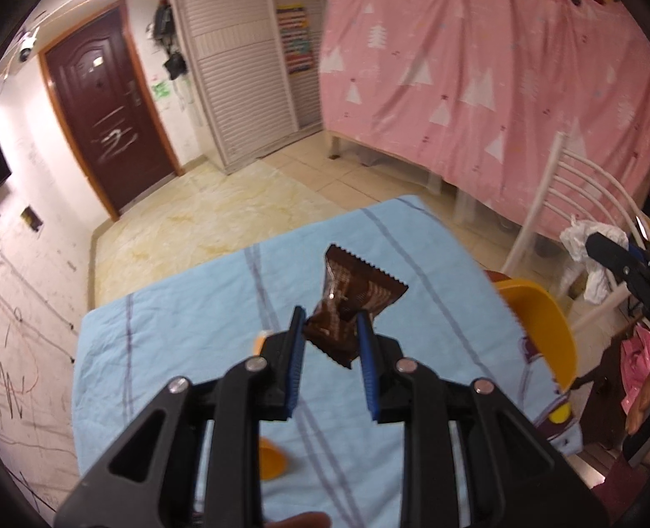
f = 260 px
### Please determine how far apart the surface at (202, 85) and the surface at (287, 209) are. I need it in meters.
1.18 m

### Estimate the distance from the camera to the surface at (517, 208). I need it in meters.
0.98 m

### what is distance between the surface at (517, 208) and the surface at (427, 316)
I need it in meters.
1.16 m

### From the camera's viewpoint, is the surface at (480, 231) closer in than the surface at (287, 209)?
yes

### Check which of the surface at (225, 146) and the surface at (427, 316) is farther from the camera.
the surface at (225, 146)

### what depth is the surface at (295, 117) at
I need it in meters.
2.10 m

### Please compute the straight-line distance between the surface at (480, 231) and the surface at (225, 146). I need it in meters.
1.97 m

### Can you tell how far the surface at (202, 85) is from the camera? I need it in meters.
1.40 m

